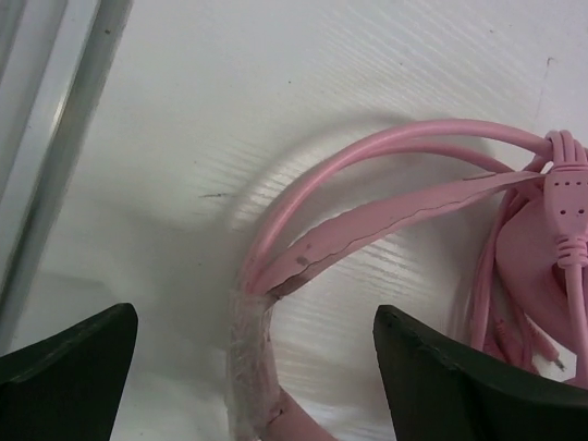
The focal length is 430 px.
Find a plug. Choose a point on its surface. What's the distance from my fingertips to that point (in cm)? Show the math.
Where the fingertips would meet: pixel (252, 314), depth ~ 14.9 cm
Plug: pixel (573, 187), depth ~ 15.5 cm
Ahead = object depth - fingertip depth = 15.5 - 14.9 = 0.6 cm
Right of the fingertips ~ 11.8 cm
Down from the fingertips ~ -4.6 cm
Distance = sqrt(ahead**2 + right**2 + down**2) = sqrt(0.6**2 + 11.8**2 + (-4.6)**2) = 12.7 cm
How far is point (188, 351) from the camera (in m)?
0.179
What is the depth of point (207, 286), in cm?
17.5
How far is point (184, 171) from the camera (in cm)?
16.3
